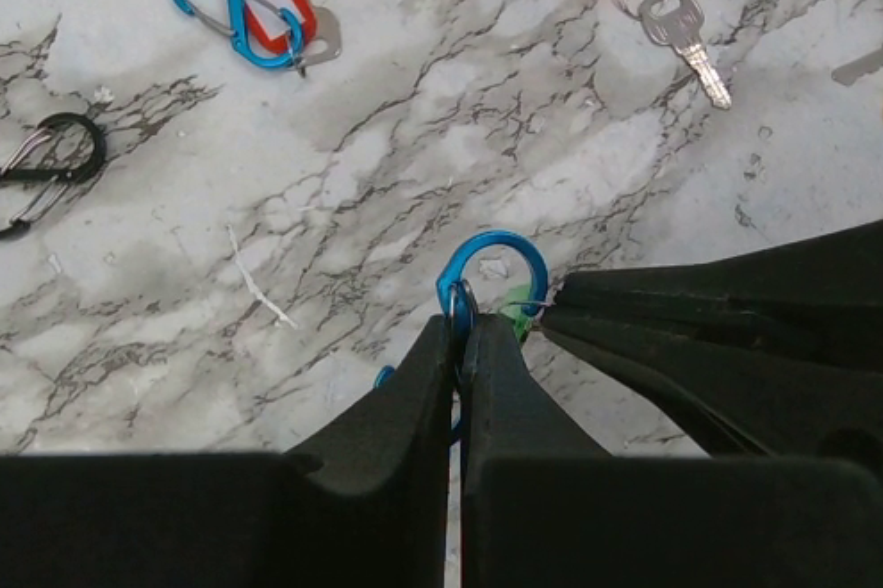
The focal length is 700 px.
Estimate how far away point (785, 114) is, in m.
0.278
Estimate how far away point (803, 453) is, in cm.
8.8
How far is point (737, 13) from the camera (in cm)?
28.0
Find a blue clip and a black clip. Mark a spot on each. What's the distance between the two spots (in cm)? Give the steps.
Blue clip: at (238, 25), depth ≈ 24.1 cm
Black clip: at (8, 173), depth ≈ 22.5 cm
Difference across the image ≈ 8.7 cm
Depth difference = 24.1 − 22.5 = 1.6 cm
Total distance = √(difference across the image² + depth difference²) = √(8.7² + 1.6²) = 8.8 cm
